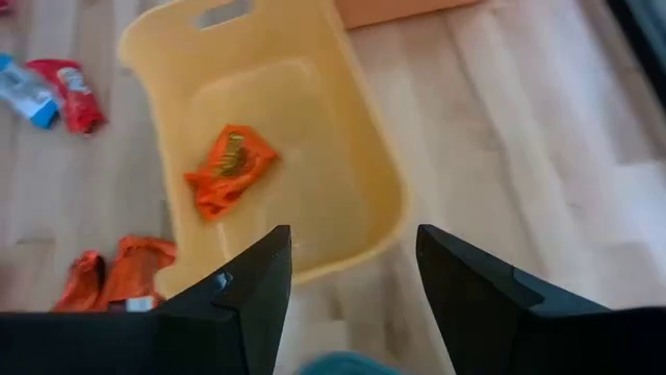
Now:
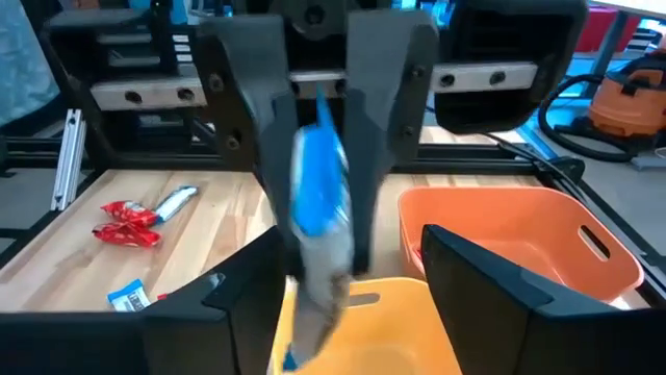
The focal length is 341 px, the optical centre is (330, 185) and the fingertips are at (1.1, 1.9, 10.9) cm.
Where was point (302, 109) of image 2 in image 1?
out of view
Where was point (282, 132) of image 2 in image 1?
out of view
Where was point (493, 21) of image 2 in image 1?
out of view
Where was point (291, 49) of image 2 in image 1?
out of view
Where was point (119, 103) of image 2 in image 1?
out of view
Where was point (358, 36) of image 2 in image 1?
out of view
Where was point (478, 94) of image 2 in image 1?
out of view
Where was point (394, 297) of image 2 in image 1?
[268, 1]
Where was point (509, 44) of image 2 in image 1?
out of view
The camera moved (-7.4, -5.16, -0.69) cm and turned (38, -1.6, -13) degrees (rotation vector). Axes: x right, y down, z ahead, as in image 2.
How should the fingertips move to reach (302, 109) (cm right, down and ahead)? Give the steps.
Same point in image 1: out of view, so can't triangulate
Estimated depth: about 14.1 cm
Right of the camera = (x - centre x) * depth / focal length = (302 - 330) * 14.1 / 341 = -1.2 cm
Down from the camera = (y - centre y) * depth / focal length = (109 - 185) * 14.1 / 341 = -3.1 cm
From the fingertips = (right, down, depth) - fingertips = (-1.2, -3.1, 14.1) - (1.1, 1.9, 10.9) = (-2.3, -5.0, 3.2) cm
Between the fingers? no
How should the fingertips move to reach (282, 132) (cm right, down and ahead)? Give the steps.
Same point in image 1: out of view, so can't triangulate
Estimated depth: about 9.2 cm
Right of the camera = (x - centre x) * depth / focal length = (282 - 330) * 9.2 / 341 = -1.3 cm
Down from the camera = (y - centre y) * depth / focal length = (132 - 185) * 9.2 / 341 = -1.4 cm
From the fingertips = (right, down, depth) - fingertips = (-1.3, -1.4, 9.2) - (1.1, 1.9, 10.9) = (-2.4, -3.3, -1.7) cm
Between the fingers? no
